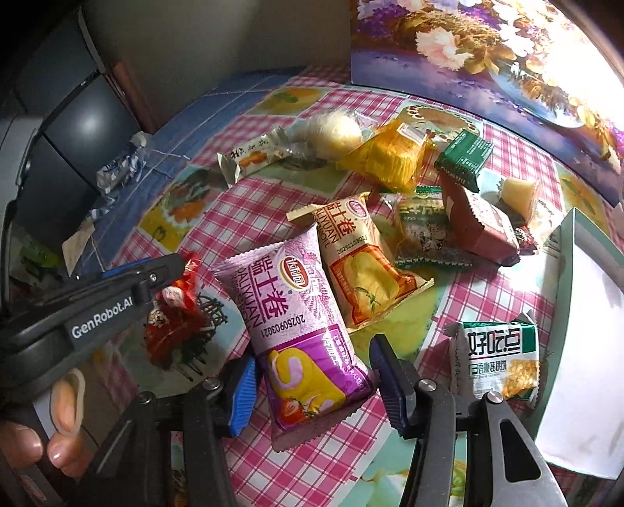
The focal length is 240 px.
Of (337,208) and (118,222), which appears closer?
(337,208)

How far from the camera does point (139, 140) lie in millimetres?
343

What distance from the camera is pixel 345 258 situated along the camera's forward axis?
145mm

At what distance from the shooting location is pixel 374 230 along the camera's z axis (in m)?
0.158

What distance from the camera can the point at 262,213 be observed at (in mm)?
222

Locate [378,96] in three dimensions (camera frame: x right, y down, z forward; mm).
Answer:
(97, -275, 286)

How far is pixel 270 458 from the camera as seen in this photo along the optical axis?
0.129 meters

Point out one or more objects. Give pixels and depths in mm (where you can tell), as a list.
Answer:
- purple Swiss-roll packet (296,316): 96 mm
- box (585,351)
- white-green biscuit packet (495,359): 110 mm
- orange-yellow packet (363,265): 140 mm

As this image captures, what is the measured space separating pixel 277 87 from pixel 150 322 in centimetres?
47.5

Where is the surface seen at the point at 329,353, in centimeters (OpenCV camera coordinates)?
(0.5, 3.1, 9.1)

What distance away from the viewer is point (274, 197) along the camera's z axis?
0.227m

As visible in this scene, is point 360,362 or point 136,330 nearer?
point 360,362

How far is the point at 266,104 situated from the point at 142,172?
0.268 metres

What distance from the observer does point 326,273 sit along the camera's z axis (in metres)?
0.152

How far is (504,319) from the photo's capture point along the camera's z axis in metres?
0.139

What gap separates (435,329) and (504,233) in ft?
0.288

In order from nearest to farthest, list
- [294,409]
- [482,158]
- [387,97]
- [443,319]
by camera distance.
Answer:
[294,409]
[443,319]
[482,158]
[387,97]

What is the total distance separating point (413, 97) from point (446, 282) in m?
0.315
